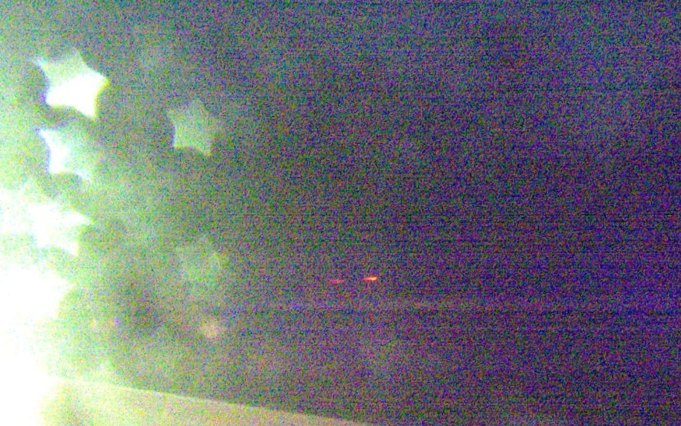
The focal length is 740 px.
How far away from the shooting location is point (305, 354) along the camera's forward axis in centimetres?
559

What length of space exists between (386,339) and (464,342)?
765 millimetres

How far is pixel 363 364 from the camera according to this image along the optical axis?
17.2ft

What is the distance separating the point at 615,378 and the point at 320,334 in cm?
275

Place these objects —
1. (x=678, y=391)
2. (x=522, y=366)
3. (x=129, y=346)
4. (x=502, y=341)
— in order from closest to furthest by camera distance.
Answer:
(x=678, y=391) < (x=522, y=366) < (x=502, y=341) < (x=129, y=346)

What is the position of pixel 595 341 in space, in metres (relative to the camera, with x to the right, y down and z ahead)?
(1.50, 0.73, 4.21)

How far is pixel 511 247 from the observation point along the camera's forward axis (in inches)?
1795

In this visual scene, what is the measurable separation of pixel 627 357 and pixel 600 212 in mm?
36323

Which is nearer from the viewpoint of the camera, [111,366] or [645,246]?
[111,366]

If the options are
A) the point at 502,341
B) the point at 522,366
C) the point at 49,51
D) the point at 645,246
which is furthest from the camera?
the point at 645,246

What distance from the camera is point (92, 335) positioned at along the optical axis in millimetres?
8787

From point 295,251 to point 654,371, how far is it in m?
51.3

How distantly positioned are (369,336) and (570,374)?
6.63 ft

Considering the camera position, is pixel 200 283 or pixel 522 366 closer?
pixel 522 366

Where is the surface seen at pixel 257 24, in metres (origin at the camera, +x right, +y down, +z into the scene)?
(-0.14, -0.32, 1.36)

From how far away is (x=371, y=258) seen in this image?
54530 millimetres

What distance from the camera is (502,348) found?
15.2 ft

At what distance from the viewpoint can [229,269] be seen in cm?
6957

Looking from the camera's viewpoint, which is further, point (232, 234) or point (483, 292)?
point (483, 292)

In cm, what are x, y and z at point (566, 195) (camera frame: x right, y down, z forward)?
(1192, -91, 3838)

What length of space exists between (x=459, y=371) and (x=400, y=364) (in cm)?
74

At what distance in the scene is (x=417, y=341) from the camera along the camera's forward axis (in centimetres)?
528

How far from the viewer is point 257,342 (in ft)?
20.9
